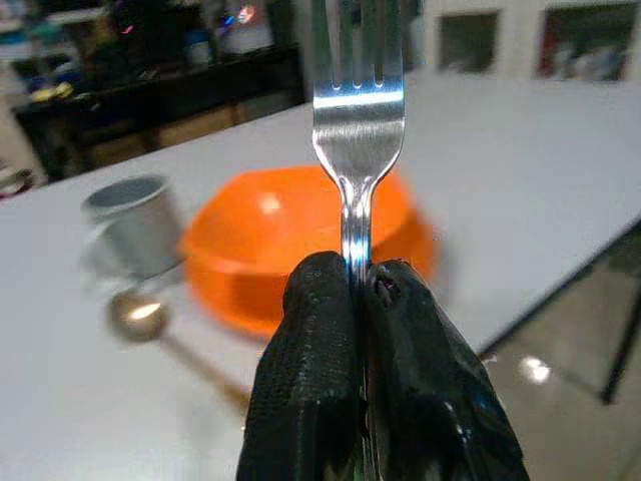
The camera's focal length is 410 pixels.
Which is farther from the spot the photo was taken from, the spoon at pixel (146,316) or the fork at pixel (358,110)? spoon
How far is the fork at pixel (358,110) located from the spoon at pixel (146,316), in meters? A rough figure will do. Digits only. 0.26
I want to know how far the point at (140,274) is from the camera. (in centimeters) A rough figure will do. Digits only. 39
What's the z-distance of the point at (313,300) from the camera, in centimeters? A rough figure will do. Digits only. 7
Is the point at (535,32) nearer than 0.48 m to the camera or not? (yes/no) No.
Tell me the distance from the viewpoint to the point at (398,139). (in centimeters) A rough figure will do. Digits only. 11
